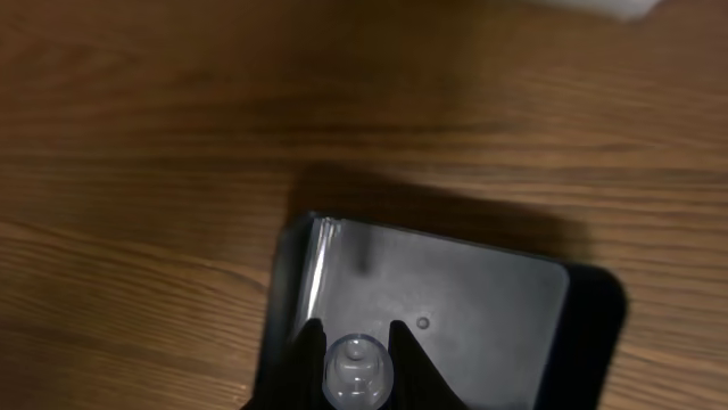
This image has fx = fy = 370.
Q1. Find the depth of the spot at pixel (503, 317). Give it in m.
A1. 0.238 m.

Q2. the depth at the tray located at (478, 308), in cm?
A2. 23.9 cm.

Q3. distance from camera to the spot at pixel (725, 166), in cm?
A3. 22.1 cm.

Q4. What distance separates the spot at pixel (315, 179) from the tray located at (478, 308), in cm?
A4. 13.5 cm.

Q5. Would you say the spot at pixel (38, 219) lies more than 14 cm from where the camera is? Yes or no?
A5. Yes.

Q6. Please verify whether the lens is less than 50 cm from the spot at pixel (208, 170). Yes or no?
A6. Yes.

